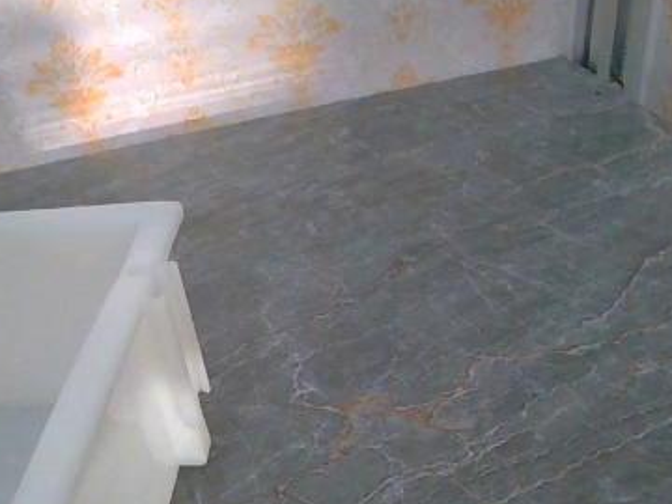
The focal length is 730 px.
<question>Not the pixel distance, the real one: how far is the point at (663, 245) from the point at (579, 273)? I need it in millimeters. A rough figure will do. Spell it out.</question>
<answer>forty millimetres</answer>
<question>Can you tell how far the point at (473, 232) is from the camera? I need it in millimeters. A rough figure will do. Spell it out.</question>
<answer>three hundred thirty-one millimetres</answer>
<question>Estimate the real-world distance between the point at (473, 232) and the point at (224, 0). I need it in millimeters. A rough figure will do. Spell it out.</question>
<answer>two hundred thirty-one millimetres</answer>
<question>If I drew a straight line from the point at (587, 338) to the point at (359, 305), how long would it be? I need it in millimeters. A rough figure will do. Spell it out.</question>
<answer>eighty-six millimetres</answer>
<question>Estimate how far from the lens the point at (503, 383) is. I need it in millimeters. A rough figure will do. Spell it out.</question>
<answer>two hundred fifty-one millimetres</answer>
